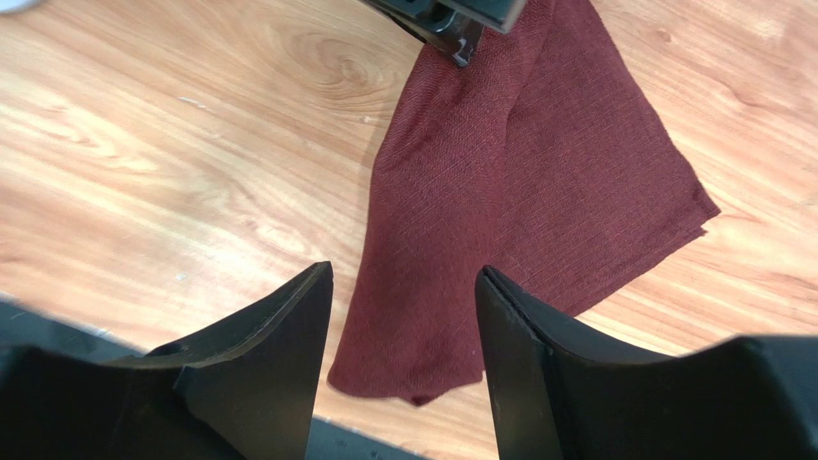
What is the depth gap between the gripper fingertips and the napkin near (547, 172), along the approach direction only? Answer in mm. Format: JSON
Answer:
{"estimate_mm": 80}
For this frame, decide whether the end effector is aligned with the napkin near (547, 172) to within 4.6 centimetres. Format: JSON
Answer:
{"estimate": false}
